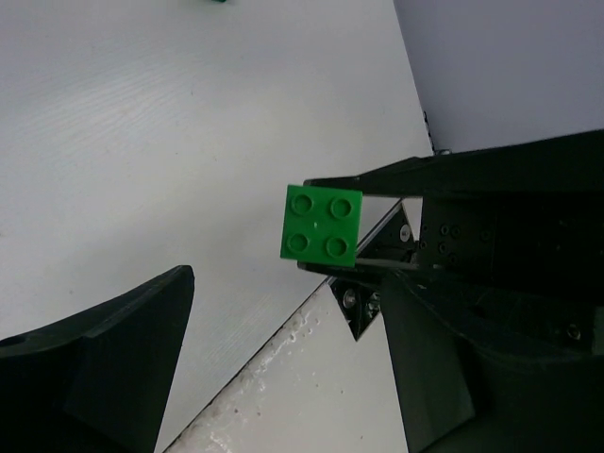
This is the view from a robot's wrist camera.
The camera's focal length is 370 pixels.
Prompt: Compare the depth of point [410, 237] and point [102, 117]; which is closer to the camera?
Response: point [102, 117]

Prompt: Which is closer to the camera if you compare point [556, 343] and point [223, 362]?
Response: point [556, 343]

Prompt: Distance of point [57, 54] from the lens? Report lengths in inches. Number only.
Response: 11.3

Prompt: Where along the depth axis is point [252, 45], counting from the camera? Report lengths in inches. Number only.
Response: 15.9

